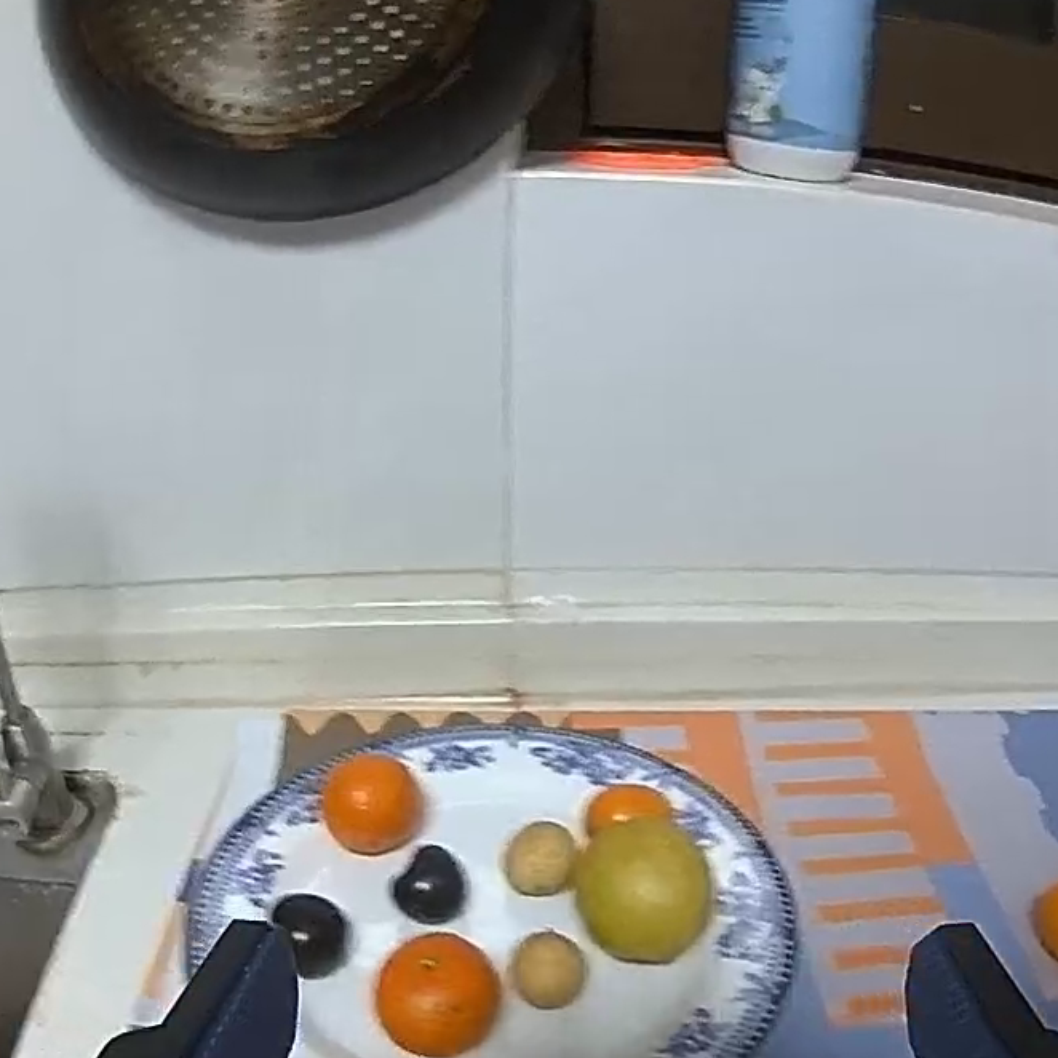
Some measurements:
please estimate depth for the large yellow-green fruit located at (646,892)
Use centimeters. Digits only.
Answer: 31.7
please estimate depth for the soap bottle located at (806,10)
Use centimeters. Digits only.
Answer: 33.2
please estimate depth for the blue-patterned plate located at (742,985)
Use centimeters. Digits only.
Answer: 31.6
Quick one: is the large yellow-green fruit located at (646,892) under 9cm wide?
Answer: yep
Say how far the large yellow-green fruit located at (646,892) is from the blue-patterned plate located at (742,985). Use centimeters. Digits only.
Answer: 4.6
